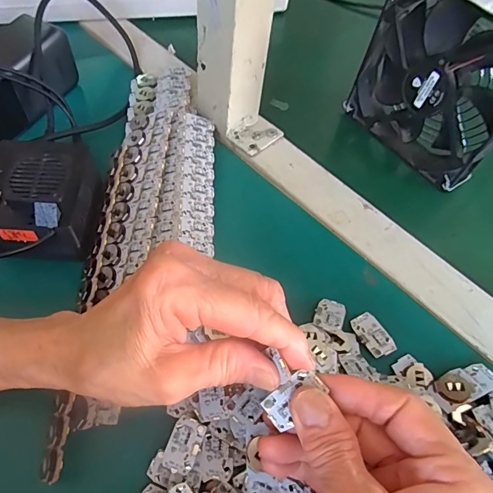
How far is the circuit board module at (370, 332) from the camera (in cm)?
26.5
